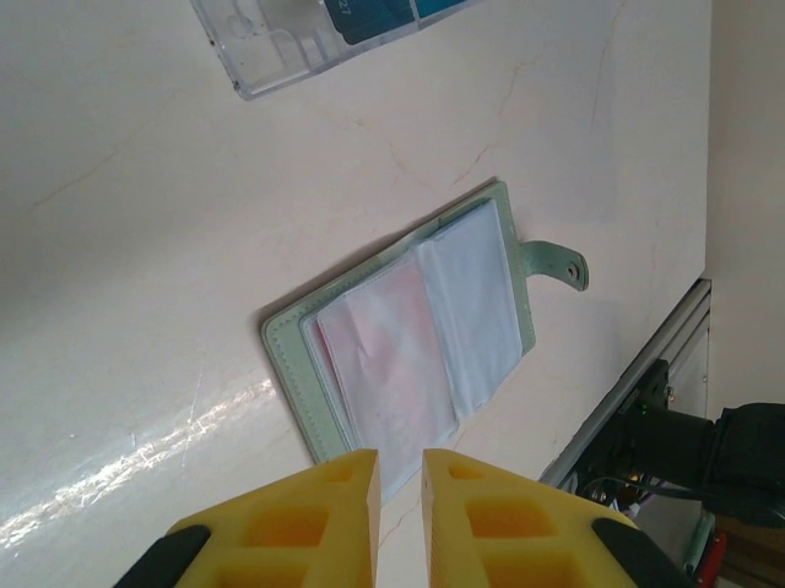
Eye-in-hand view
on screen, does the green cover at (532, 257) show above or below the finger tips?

Above.

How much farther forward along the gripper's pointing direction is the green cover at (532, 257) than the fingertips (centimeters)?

19.2 cm.

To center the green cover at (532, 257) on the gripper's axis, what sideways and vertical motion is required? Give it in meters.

0.078 m right / 0.031 m down.

